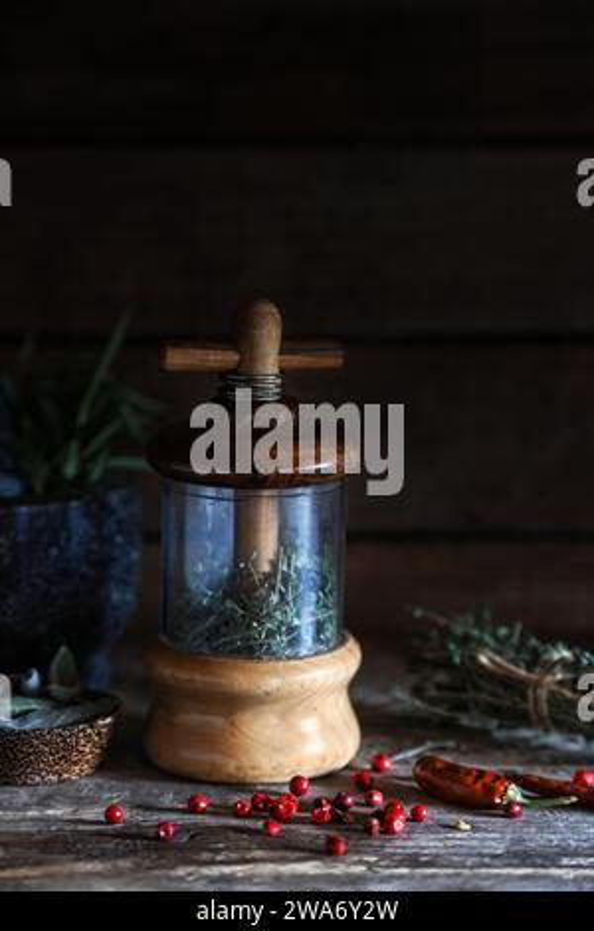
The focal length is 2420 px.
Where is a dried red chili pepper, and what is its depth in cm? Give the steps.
Pixel: (474, 785)
Edge pixels: (412, 771), (575, 801)
Span in the image = √((575 − 412)² + (801 − 771)²) = 166 px
True span ≈ 5.7 cm
Distance from the camera = focal length × true span ÷ span in the image = 2420 × 5.7 ÷ 166 = 83.1 cm
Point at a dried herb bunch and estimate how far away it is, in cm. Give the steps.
Pixel: (260, 609)
Edge pixels: (169, 626), (335, 597)
Span in the image = √((335 − 169)² + (626 − 597)²) = 169 px
True span ≈ 6.0 cm
Distance from the camera = focal length × true span ÷ span in the image = 2420 × 6.0 ÷ 169 = 85.9 cm
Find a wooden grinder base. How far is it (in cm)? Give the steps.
Pixel: (252, 716)
Edge pixels: (149, 718), (353, 712)
Span in the image = √((353 − 149)² + (718 − 712)²) = 204 px
True span ≈ 7.2 cm
Distance from the camera = focal length × true span ÷ span in the image = 2420 × 7.2 ÷ 204 = 85.4 cm
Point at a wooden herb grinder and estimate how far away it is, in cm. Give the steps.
Pixel: (252, 583)
Edge pixels: (252, 306), (252, 781)
Span in the image = 781 − 306 = 475 px
True span ≈ 16.8 cm
Distance from the camera = focal length × true span ÷ span in the image = 2420 × 16.8 ÷ 475 = 85.6 cm
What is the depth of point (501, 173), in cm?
103.4
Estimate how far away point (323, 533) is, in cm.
88.5
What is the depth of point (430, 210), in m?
1.04
